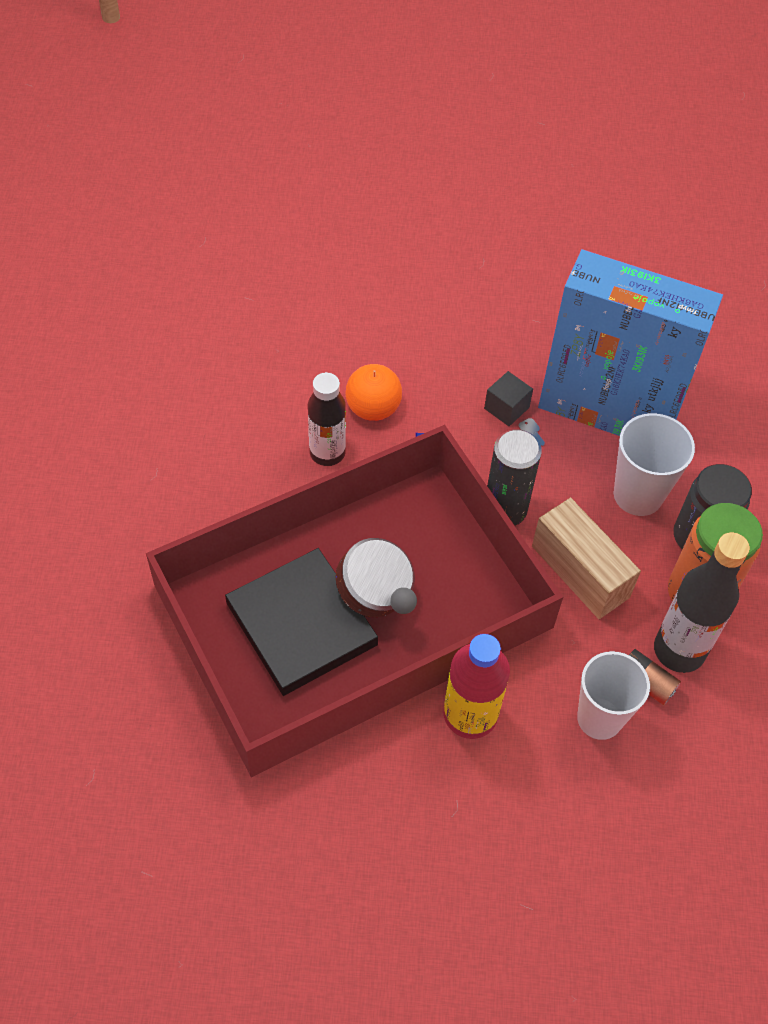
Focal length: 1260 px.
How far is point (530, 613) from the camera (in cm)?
136.2
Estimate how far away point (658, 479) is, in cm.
143.0
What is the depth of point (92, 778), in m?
1.328
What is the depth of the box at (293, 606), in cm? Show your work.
True size: about 13.6 cm
Edges: (272, 571), (332, 669)
Size in the image = sqrt((332 - 272)^2 + (669 - 571)^2) = 115 px
Depth = focal length * true size / size in the image = 1260 * 13.6 / 115 = 149.0 cm
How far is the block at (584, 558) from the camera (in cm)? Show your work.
True size: about 13.5 cm
Edges: (543, 515), (625, 600)
Size in the image = sqrt((625 - 543)^2 + (600 - 515)^2) = 118 px
Depth = focal length * true size / size in the image = 1260 * 13.5 / 118 = 144.2 cm
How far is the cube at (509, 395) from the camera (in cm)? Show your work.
True size: about 5.4 cm
Edges: (495, 415), (521, 380)
Size in the image = sqrt((521 - 495)^2 + (415 - 380)^2) = 44 px
Depth = focal length * true size / size in the image = 1260 * 5.4 / 44 = 154.6 cm
